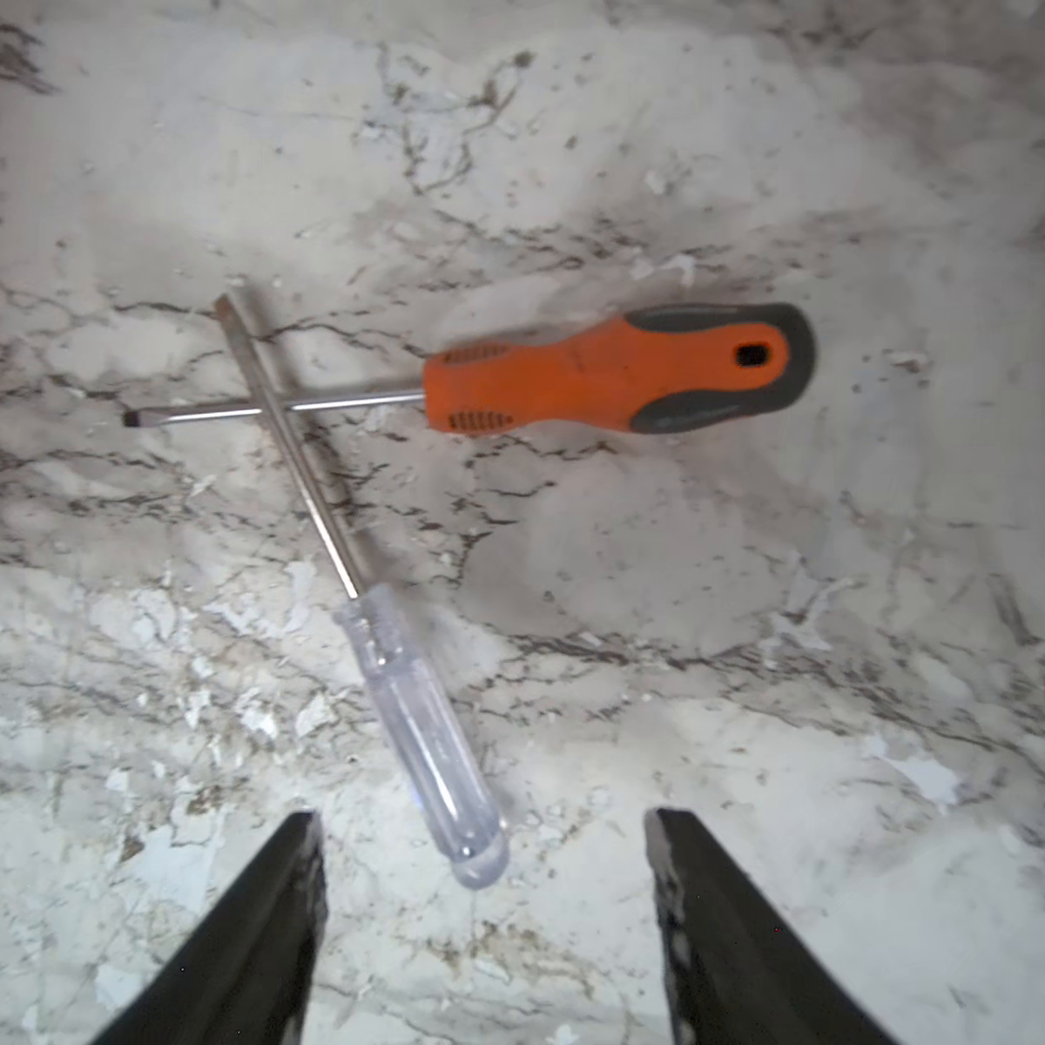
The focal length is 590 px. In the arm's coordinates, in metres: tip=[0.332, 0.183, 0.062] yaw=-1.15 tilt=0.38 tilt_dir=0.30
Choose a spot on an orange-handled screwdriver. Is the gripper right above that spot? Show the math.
Orange-handled screwdriver: pixel (613, 366)
Where the gripper would land: (466, 711)
Offset right in the image ≈ 0.029 m
Offset up in the image ≈ 0.078 m
Image right, in the arm's axes = (cos(yaw), sin(yaw)) = (cos(-1.15), sin(-1.15)) = (0.408, -0.913)
Image up, in the arm's axes = (-sin(yaw), cos(yaw)) = (0.913, 0.408)
Move = offset right × image right + offset up × image up = 0.029 × (0.408, -0.913) + 0.078 × (0.913, 0.408) = (0.083, 0.005) m
New position = tip + move = (0.332, 0.183) + (0.083, 0.005) = (0.415, 0.188) m
Length of the move = √(0.083² + 0.005²) = 0.083 m
Lined up (within 0.02 m)? 0.083 ≥ 0.02, so no
